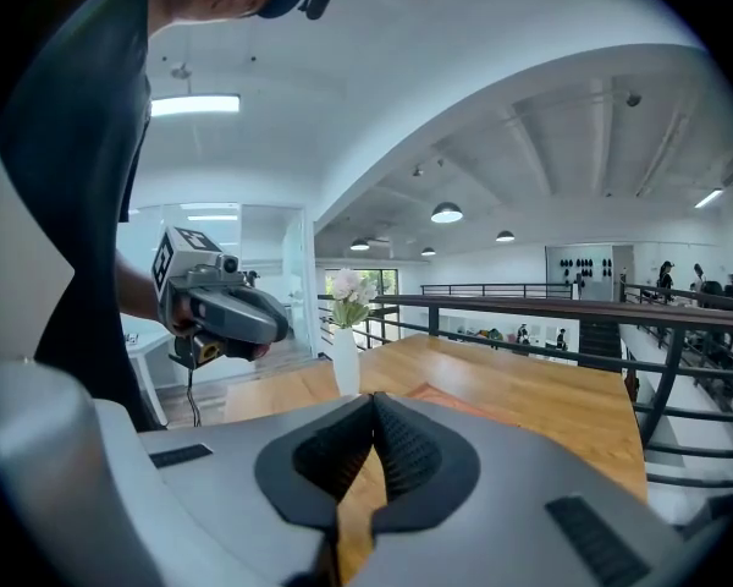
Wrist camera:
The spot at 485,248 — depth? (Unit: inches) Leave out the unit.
240.7
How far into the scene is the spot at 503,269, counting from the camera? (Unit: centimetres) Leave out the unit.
572.7
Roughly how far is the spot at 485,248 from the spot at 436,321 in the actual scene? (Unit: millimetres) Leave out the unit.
6536
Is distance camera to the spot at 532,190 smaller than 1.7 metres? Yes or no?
no
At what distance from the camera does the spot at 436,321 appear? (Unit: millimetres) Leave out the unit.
1261
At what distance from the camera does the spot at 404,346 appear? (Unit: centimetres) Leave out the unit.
98.0
